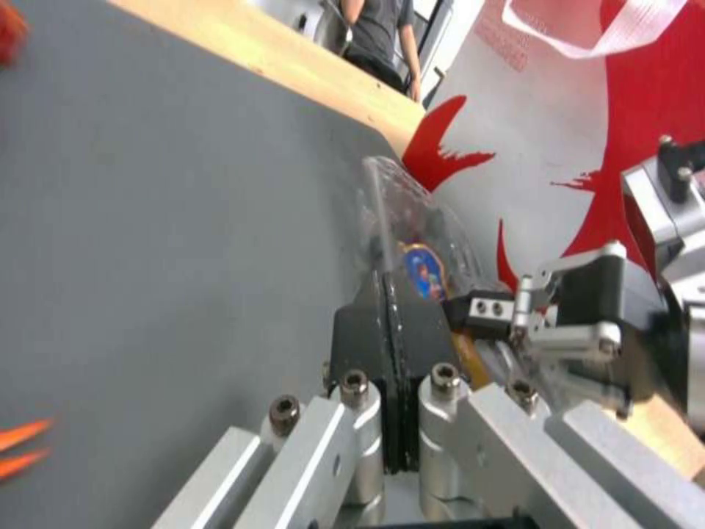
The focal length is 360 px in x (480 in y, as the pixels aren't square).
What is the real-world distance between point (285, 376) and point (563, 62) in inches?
11.02

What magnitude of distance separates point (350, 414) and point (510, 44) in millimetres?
332

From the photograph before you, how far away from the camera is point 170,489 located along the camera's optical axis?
109mm

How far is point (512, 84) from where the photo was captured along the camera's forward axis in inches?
12.52

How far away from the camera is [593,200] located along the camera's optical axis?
0.263 meters

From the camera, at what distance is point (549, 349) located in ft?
0.554

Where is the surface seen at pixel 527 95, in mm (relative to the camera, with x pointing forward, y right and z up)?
(304, 151, 113)

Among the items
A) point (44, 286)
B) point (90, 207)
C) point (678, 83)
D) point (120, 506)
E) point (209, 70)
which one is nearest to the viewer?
point (120, 506)

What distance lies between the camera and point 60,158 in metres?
0.166

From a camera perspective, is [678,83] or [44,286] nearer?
[44,286]

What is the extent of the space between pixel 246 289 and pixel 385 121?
411 mm

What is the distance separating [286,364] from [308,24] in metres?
2.930

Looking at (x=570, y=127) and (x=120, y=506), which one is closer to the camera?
(x=120, y=506)

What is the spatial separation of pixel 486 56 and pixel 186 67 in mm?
277

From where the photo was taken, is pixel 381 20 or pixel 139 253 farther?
pixel 381 20

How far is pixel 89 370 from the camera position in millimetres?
117

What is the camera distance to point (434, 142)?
404mm

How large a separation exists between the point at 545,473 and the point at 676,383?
132mm

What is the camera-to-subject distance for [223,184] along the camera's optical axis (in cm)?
22.0

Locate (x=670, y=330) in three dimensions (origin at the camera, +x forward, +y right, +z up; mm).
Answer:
(146, 132, -18)

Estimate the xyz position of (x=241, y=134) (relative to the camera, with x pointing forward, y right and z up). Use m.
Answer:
(0.273, -0.084, 0.079)

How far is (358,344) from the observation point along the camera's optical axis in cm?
10.8

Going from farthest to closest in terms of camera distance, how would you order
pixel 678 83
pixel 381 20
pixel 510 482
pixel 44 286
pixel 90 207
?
pixel 381 20 → pixel 678 83 → pixel 90 207 → pixel 44 286 → pixel 510 482
